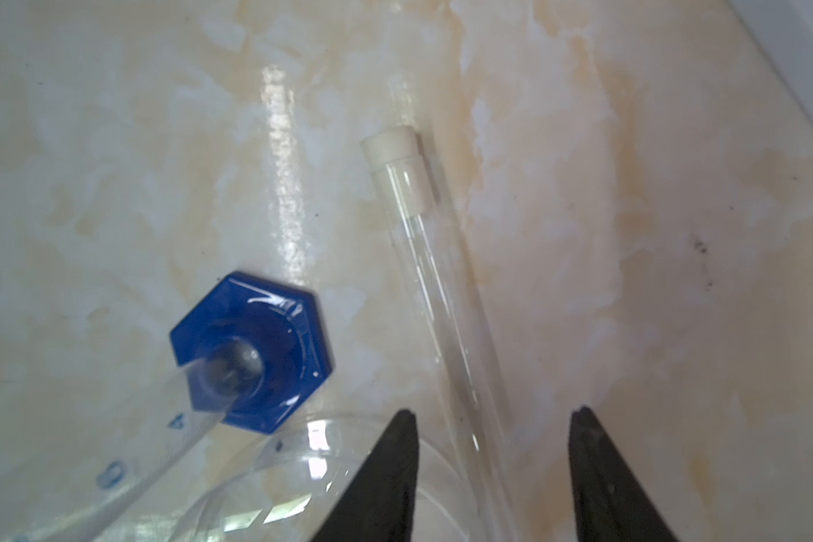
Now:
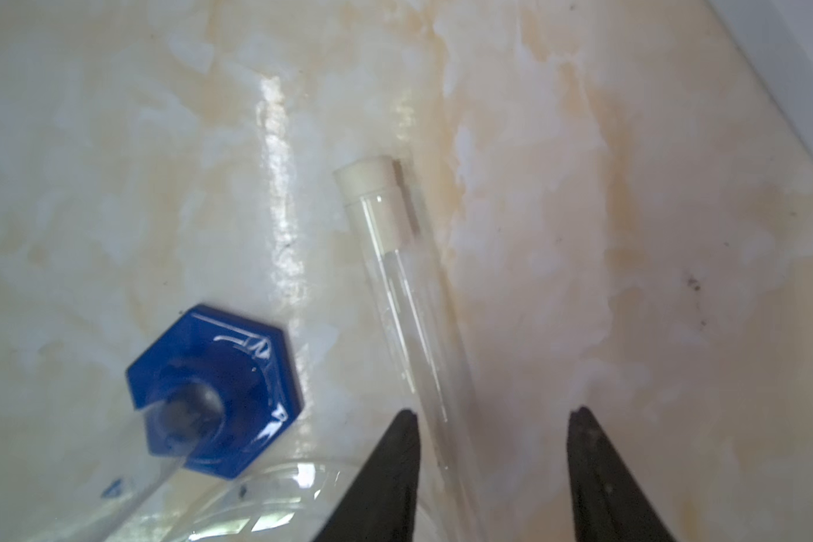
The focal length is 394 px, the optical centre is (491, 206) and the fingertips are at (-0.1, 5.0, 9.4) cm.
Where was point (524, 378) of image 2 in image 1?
[541, 337]
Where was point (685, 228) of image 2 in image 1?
[691, 193]
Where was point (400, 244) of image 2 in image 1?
[423, 210]
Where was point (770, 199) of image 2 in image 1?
[773, 164]
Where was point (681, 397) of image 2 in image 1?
[690, 354]
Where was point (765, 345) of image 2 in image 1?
[770, 304]
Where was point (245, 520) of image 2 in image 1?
[283, 470]
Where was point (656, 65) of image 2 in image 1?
[663, 38]
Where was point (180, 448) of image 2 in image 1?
[221, 402]
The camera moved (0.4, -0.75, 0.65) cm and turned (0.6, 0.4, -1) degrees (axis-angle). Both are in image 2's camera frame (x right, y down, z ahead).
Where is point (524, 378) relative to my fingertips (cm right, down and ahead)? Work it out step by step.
In image 1: (541, 337)
Lens distortion: small
Without the rotation = (541, 337) rotated by (-0.6, -0.4, 1) degrees = (536, 342)
Parallax in y = 342 - 378 = -36 px
Pixels from centre = 342 - 206 = 136 px
Depth = (focal length * move down - pixels from centre * move ahead) / parallax = (394 * (-0.75) - 136 * 0.65) / (-36) = (-295.5 - 88.4) / (-36) = -383.9 / (-36) = 10.7 cm
Right of the camera: about 0.9 cm
Down from the camera: about 4.4 cm
Offset = (right, down, depth) - fingertips = (0.9, 4.4, 10.7) - (-0.1, 5.0, 9.4) = (1.0, -0.6, 1.3) cm
Between the fingers? maybe
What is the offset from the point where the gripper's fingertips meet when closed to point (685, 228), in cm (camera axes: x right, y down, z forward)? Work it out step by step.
In image 1: (691, 193)
Lens distortion: small
Without the rotation = (691, 193) rotated by (-0.6, -0.4, 1) degrees = (688, 201)
Parallax in y = 201 - 228 = -27 px
Pixels from centre = 201 - 206 = -5 px
Depth = (focal length * move down - pixels from centre * move ahead) / parallax = (394 * (-0.75) - (-5) * 0.65) / (-27) = (-295.5 - (-3.25)) / (-27) = -292.25 / (-27) = 10.8 cm
Right of the camera = (x - centre x) * depth / focal length = (685 - 491) * 10.8 / 394 = 5.3 cm
Down from the camera = (y - centre y) * depth / focal length = (228 - 206) * 10.8 / 394 = 0.6 cm
Offset = (right, down, depth) - fingertips = (5.3, 0.6, 10.8) - (-0.1, 5.0, 9.4) = (5.4, -4.4, 1.4) cm
Between the fingers? no
